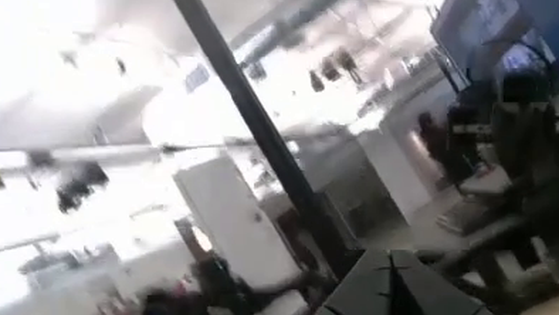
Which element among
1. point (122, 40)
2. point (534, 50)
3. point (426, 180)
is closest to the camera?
point (534, 50)

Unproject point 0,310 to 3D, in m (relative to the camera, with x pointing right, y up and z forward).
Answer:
(-2.249, -1.255, 4.003)

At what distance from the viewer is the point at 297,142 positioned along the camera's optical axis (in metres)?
5.11

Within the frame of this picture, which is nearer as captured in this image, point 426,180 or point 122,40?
point 122,40

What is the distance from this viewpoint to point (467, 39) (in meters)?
1.35

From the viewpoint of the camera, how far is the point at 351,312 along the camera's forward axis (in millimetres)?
69

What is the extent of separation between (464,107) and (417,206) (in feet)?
14.26

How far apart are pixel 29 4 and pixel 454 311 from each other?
370.5 cm

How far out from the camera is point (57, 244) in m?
4.29

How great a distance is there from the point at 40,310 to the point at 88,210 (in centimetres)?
92.3

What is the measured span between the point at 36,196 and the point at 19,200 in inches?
5.07

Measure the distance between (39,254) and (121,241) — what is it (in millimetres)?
650

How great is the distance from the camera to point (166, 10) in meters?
3.90

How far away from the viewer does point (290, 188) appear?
2.687 ft

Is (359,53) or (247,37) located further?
(359,53)

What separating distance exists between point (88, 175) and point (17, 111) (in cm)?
88.2

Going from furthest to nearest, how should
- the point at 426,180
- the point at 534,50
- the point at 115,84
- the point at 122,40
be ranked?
the point at 426,180 → the point at 115,84 → the point at 122,40 → the point at 534,50

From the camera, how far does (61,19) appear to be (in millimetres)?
3467

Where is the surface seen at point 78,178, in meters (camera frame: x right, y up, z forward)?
(-1.814, -0.201, 4.504)

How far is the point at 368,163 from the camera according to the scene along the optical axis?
16.238ft

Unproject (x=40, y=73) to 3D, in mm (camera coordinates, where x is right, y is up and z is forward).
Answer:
(-1737, 612, 3711)

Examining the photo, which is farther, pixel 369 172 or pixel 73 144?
pixel 369 172

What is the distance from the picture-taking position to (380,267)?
8.9 cm
